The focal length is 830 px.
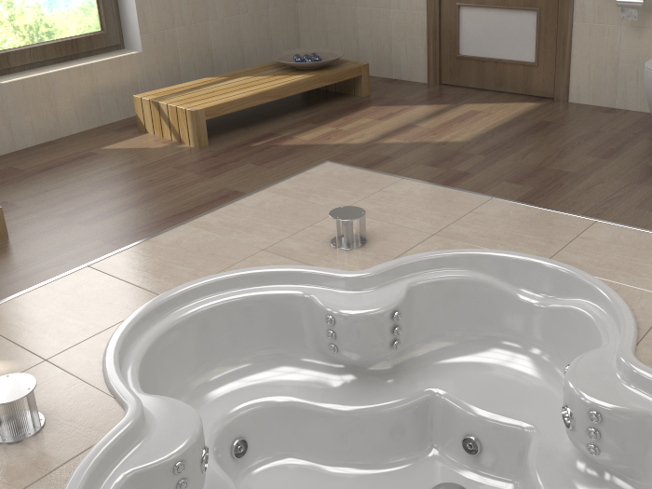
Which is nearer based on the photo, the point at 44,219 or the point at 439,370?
the point at 439,370

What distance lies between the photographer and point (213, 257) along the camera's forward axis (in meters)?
3.35

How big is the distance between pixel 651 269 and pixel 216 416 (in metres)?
1.69

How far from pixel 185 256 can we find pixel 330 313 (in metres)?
0.71

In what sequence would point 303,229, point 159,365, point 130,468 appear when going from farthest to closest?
point 303,229, point 159,365, point 130,468

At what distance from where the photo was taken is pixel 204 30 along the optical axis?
5714 millimetres

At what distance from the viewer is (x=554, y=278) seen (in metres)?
3.08

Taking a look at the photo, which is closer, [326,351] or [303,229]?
[326,351]

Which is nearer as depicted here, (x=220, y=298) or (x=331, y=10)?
(x=220, y=298)

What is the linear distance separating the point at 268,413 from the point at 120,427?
88 centimetres

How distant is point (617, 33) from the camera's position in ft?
15.8

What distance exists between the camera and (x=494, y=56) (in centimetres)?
544

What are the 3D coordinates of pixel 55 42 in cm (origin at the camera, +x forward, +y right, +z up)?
(506, -165, 124)

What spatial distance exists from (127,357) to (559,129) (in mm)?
2919

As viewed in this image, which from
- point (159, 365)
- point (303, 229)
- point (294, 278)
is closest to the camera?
point (159, 365)

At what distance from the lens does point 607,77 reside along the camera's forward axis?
4952 millimetres

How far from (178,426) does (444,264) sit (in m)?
1.27

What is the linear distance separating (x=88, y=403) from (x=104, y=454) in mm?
274

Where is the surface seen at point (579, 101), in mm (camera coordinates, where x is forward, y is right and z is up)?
(5127, 1600, 898)

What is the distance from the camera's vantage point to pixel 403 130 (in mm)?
4800

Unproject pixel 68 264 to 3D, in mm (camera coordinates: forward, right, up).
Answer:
(3374, -1038, -78)

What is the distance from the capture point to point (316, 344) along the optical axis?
318 centimetres

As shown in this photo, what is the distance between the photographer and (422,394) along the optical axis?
10.2 ft
